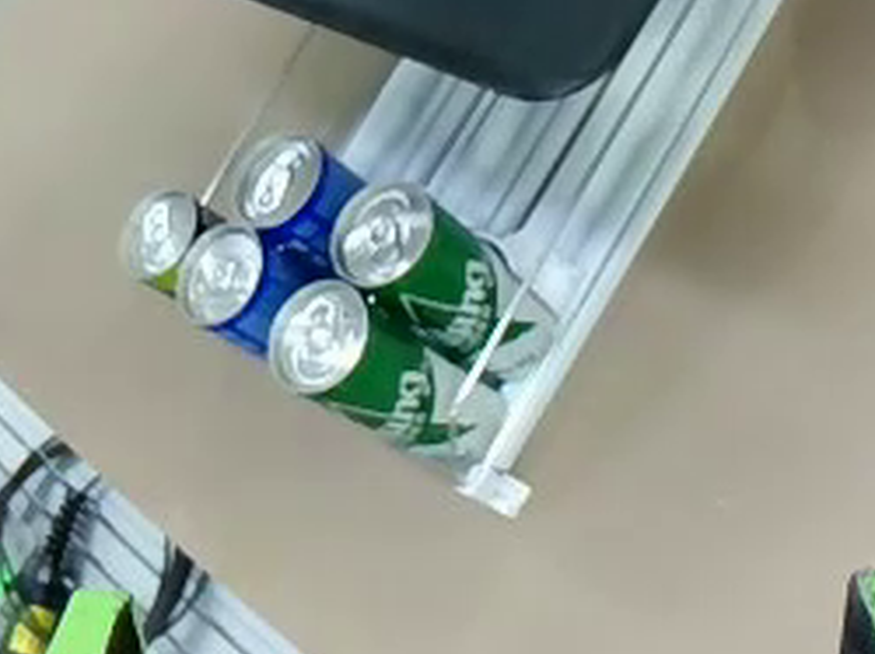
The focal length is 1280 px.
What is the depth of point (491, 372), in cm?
61.8
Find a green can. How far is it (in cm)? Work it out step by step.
Location: (337, 351)
Opposite edges: (357, 420), (413, 336)
Size in the image = √((413 - 357)² + (420 - 336)²) = 101 px
Actual size ≈ 4.6 cm
Distance = focal length · actual size / size in the image = 1280 · 4.6 / 101 = 58.3 cm
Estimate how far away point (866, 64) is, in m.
0.645
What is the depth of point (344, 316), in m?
0.547
